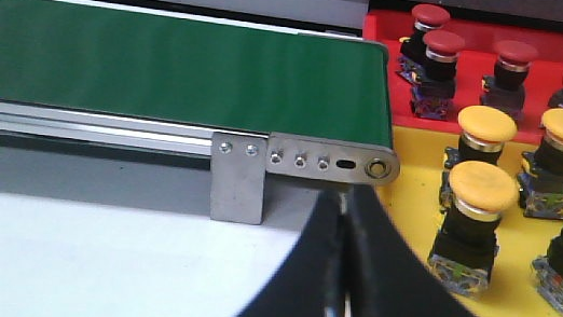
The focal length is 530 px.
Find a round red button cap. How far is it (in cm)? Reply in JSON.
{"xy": [429, 14], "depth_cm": 50.9}
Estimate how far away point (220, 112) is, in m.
0.33
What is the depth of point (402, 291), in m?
0.07
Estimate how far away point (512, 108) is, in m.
0.47
